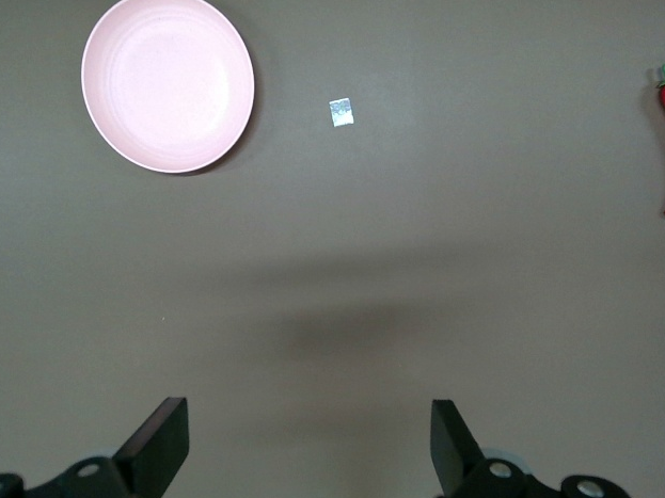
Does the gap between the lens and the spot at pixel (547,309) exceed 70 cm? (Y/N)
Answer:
N
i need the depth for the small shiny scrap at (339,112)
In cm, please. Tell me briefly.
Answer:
About 49.6 cm.
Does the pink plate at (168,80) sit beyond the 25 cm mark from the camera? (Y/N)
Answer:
Y
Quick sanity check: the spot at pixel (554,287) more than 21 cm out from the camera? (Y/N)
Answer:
Y
